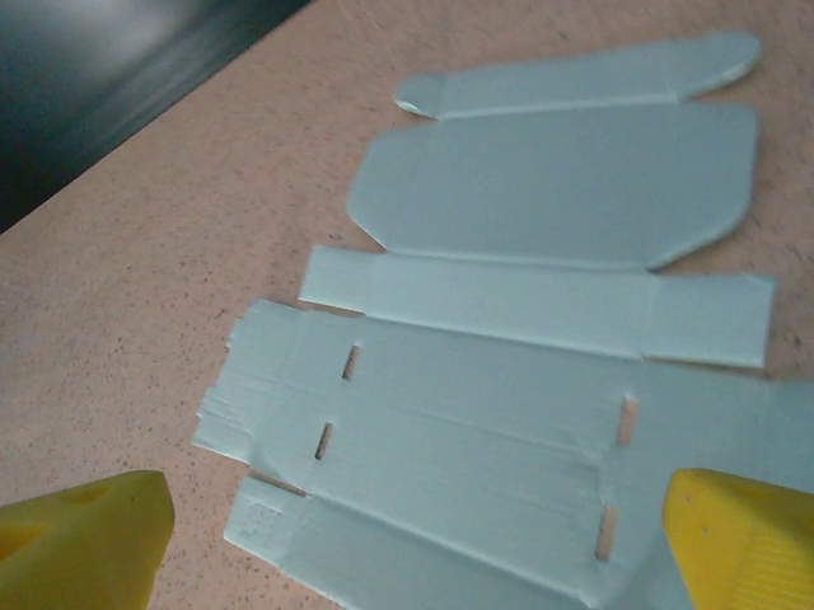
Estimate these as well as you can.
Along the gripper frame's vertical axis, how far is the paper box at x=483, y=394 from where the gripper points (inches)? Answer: Down 2.8 inches.
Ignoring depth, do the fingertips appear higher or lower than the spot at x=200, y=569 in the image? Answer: Higher.
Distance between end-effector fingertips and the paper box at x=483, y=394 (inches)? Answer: Roughly 6.0 inches.
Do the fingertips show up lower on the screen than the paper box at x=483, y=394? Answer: Yes.
